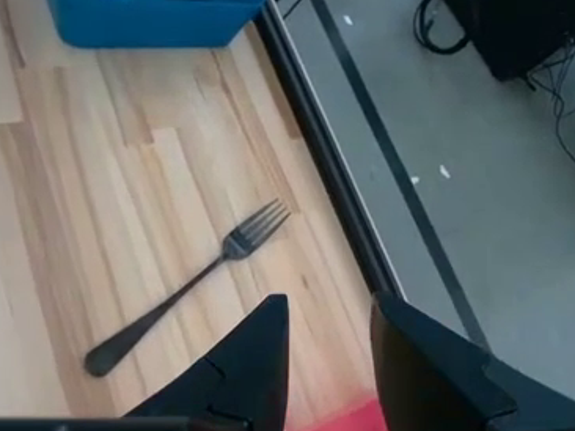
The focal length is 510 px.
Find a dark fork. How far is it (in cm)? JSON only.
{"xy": [261, 224], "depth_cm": 45.7}
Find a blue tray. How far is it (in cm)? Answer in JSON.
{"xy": [190, 3], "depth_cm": 43.3}
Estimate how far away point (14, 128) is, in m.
0.387
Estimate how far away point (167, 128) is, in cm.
45.1
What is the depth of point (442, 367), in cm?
7.2
